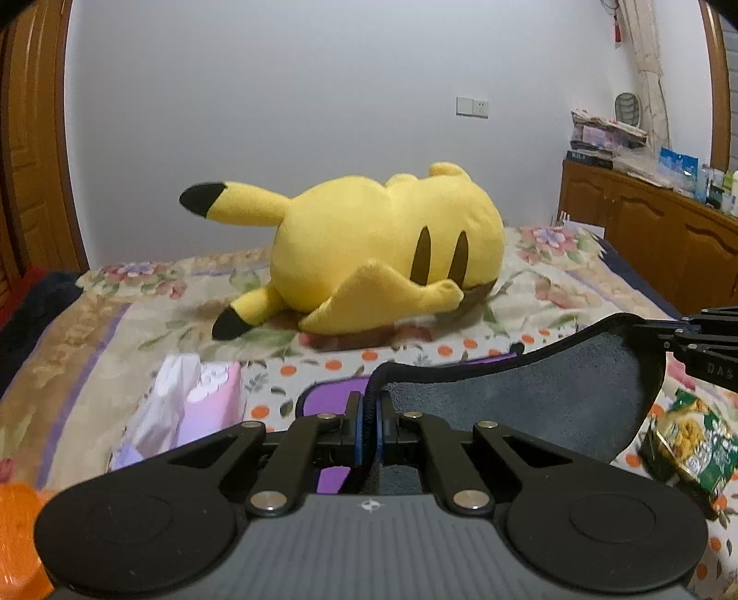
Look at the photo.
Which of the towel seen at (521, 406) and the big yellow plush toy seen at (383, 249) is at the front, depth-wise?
The towel
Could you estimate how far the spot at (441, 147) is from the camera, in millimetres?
1445 millimetres
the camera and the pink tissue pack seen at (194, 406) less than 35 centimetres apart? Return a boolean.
True
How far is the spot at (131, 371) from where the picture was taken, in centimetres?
41.5 centimetres
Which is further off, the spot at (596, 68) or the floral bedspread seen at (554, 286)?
The spot at (596, 68)
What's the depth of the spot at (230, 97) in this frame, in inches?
45.4 inches
